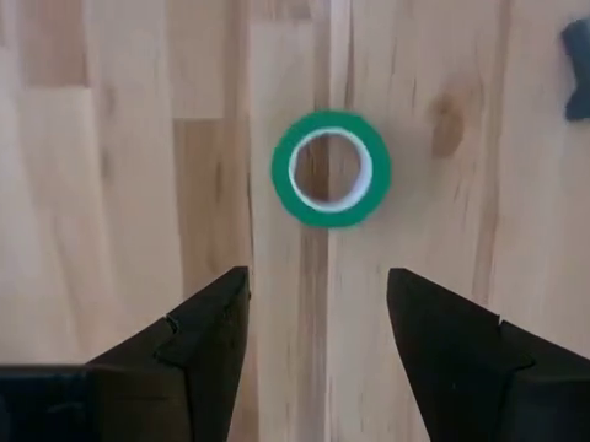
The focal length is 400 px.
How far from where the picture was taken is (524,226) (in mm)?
240

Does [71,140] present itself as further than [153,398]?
Yes

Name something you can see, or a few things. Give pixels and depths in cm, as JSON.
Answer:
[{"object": "green tape roll", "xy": [332, 171], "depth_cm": 23.1}]

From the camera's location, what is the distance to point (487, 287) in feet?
0.812

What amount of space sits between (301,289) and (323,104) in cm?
11.0

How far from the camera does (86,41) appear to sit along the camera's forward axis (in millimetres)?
214

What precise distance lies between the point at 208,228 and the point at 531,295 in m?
0.203

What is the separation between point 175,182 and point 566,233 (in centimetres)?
23.5

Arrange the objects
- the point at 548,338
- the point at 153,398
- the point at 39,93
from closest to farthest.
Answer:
the point at 153,398
the point at 39,93
the point at 548,338

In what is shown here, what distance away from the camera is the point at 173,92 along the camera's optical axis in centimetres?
22.1

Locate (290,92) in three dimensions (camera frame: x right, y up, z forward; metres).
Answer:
(-0.003, 0.072, 0.222)

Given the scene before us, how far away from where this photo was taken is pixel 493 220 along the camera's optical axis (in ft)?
0.784

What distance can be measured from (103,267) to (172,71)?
0.405 feet

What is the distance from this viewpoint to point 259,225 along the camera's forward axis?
23.7 centimetres

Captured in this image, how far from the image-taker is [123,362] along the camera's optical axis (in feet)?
0.191

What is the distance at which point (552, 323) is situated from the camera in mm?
253

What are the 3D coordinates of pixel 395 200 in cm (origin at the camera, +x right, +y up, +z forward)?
(5.9, 1.2, 23.6)
